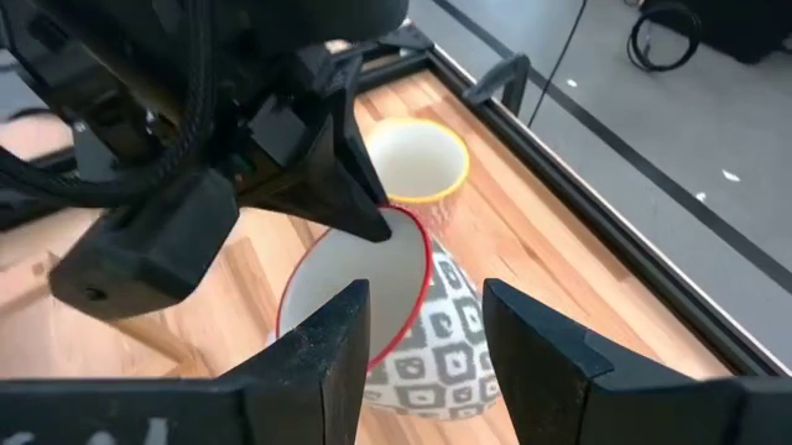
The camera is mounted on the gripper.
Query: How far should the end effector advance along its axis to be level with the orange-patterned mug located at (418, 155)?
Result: 26.5 centimeters
